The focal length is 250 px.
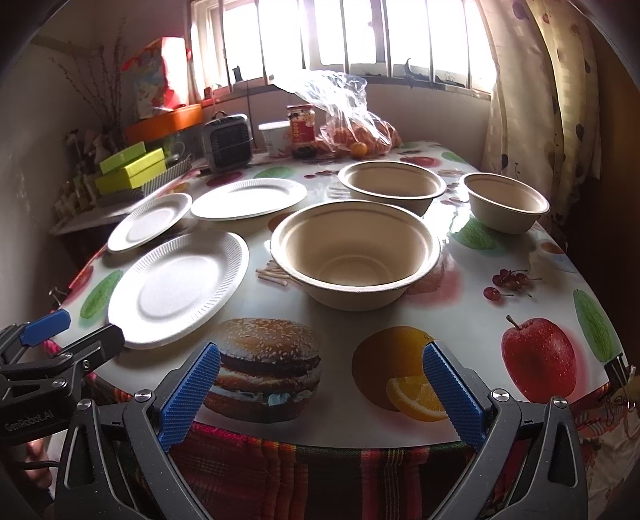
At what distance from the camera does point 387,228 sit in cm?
22.3

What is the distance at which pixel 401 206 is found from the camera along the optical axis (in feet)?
0.764

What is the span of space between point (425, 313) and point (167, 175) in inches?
29.18

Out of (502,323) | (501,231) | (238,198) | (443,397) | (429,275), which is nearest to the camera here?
(443,397)

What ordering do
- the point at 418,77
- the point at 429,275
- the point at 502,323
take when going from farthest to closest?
1. the point at 418,77
2. the point at 429,275
3. the point at 502,323

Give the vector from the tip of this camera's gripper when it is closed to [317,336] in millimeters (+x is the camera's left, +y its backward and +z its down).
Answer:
(3, -45, 10)

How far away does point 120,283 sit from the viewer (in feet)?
0.730

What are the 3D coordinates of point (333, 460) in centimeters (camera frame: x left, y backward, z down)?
(-0.8, -10.9, 10.6)

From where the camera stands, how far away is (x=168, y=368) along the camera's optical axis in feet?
0.508

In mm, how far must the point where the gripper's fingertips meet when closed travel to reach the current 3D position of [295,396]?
45

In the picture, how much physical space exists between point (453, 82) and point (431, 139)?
0.251 m

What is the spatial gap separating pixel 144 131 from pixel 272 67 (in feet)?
1.622

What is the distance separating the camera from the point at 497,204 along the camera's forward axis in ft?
0.686

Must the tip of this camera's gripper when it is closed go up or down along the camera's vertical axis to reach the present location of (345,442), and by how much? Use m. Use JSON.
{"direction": "down", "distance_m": 0.059}

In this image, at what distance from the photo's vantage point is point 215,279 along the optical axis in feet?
0.752

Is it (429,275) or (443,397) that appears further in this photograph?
(429,275)

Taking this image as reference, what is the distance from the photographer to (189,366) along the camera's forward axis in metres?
0.083

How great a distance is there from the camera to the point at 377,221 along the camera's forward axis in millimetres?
229

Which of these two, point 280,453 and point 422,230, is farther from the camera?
point 422,230

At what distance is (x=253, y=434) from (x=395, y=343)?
0.112 metres

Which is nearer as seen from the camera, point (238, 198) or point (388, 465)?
point (388, 465)

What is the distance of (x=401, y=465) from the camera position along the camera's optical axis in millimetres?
103

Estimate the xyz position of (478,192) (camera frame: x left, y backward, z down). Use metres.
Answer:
(-0.227, -0.286, -0.114)

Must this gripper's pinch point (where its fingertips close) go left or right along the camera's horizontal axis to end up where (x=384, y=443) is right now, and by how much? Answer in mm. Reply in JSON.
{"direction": "right", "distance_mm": 36}

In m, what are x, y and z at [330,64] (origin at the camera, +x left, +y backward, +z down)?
(-0.039, -0.636, -0.730)

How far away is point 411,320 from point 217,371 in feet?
0.457

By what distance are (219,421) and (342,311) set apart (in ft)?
0.396
